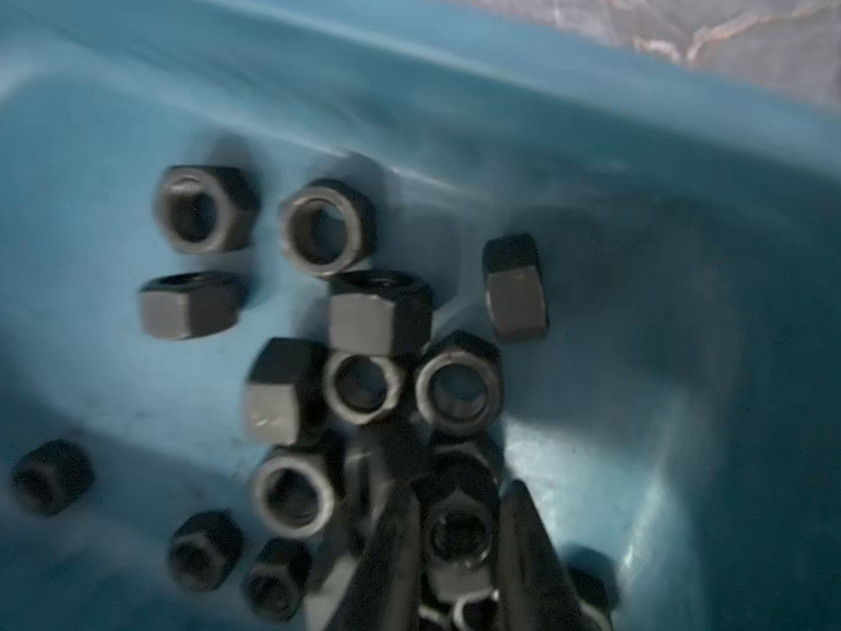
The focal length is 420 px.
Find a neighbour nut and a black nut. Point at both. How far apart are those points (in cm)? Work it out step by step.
Neighbour nut: pixel (189, 304), depth ~ 9.8 cm
Black nut: pixel (51, 474), depth ~ 12.4 cm
Gap across the image ~ 7.5 cm
Depth gap = 12.4 - 9.8 = 2.6 cm
Distance = sqrt(gap across the image**2 + depth gap**2) = sqrt(7.5**2 + 2.6**2) = 7.9 cm
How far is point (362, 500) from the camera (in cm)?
10.4
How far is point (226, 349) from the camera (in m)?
0.118
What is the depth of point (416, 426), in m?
0.110
